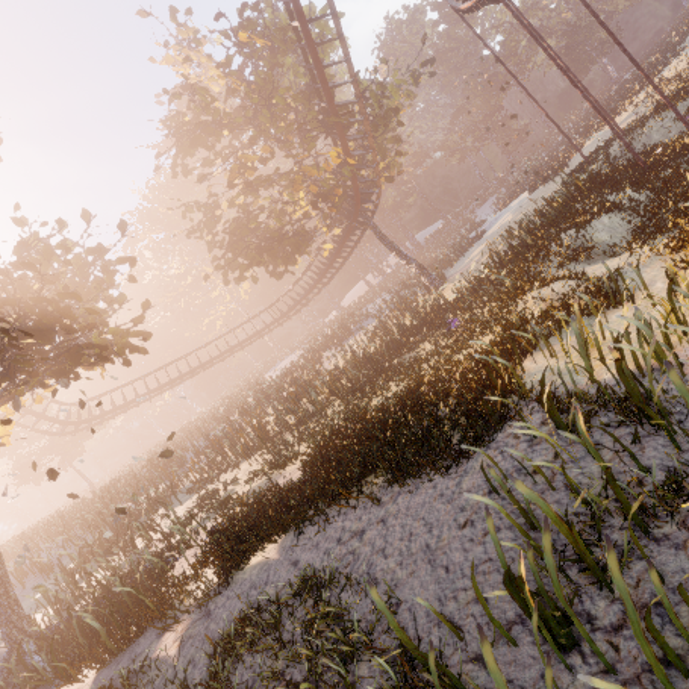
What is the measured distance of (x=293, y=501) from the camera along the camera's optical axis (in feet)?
34.4

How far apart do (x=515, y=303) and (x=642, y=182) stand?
299 inches

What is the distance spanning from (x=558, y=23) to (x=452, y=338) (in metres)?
76.0

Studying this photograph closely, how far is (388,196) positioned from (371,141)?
1909 inches

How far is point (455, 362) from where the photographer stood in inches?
525

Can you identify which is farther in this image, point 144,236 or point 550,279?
point 144,236

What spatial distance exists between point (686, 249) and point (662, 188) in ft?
19.9

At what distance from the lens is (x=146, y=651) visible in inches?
370

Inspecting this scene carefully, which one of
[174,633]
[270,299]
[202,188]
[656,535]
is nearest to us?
[656,535]

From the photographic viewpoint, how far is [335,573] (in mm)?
7225

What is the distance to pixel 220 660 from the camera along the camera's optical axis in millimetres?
6672

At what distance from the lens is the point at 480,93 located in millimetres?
69813

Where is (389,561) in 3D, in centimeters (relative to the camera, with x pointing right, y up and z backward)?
(64, -287, -647)

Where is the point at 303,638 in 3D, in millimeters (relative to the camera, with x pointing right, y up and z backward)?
(-481, -3715, -6289)

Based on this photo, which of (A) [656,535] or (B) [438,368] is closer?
(A) [656,535]

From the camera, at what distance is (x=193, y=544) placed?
1404 cm

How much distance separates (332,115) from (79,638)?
20.5 metres

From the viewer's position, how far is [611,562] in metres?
2.76

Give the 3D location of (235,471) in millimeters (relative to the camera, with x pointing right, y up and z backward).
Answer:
(-4176, -4990, -19720)

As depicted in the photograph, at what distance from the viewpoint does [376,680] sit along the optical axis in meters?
4.40

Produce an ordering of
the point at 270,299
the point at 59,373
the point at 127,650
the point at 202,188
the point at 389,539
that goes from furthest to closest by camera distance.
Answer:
the point at 270,299 → the point at 202,188 → the point at 59,373 → the point at 127,650 → the point at 389,539

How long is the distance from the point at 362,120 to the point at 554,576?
77.1 feet

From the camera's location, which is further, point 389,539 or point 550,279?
point 550,279
